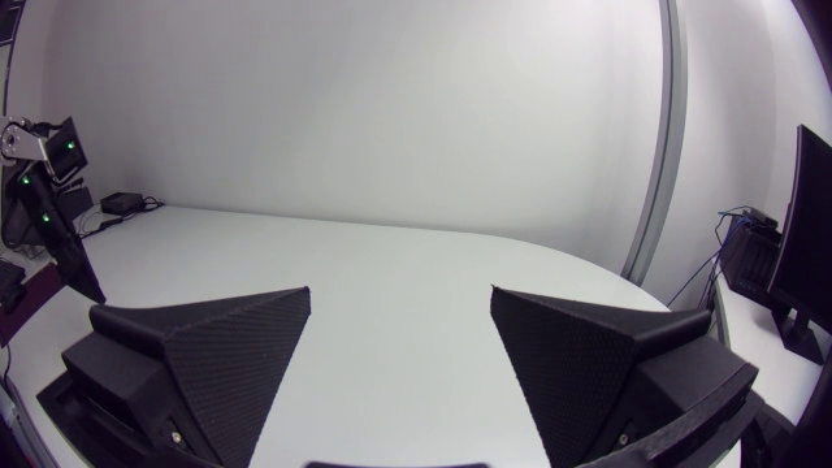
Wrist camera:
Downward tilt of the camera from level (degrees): 25°
